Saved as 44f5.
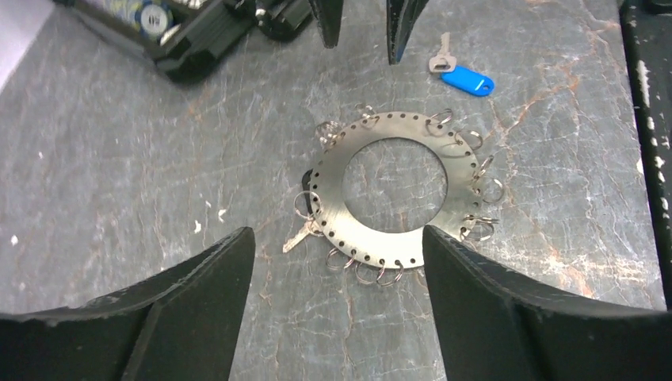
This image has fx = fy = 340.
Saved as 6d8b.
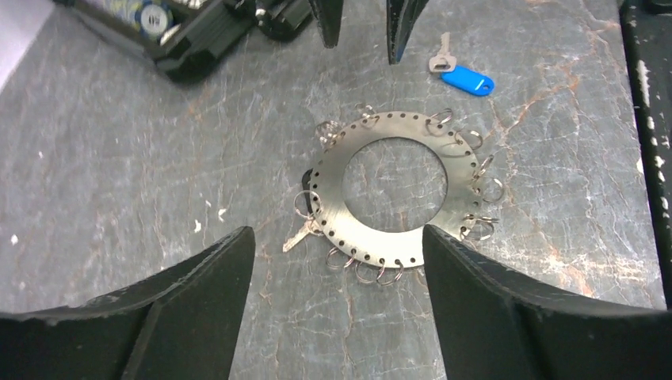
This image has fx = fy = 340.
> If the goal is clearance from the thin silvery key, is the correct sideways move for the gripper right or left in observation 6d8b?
left
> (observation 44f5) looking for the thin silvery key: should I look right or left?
right
